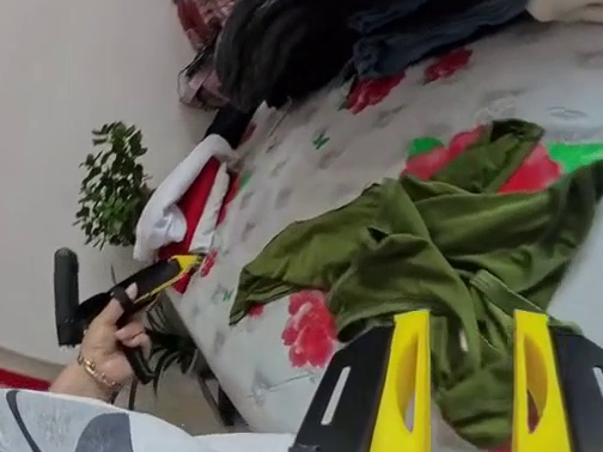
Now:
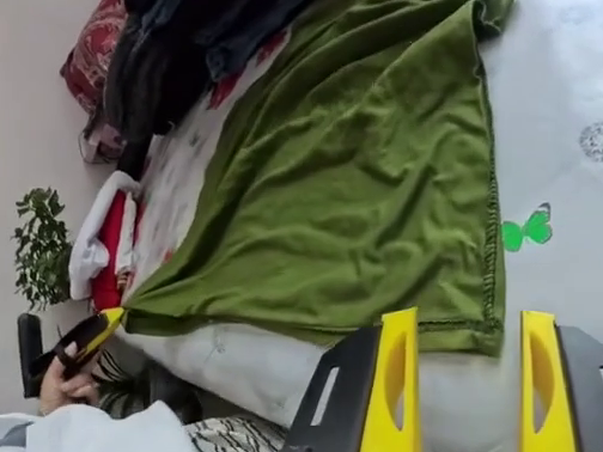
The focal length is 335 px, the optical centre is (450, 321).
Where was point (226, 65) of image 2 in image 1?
[379, 62]
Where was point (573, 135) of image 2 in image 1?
out of view
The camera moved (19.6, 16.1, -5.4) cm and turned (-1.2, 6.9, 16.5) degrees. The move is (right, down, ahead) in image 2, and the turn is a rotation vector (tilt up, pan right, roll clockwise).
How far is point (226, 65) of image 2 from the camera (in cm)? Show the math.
Same point in image 1: (379, 62)
Lens distortion: too large to triangulate
Depth ≈ 54.0 cm
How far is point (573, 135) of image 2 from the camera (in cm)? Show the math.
Same point in image 1: out of view, so can't triangulate
Depth ≈ 20.9 cm
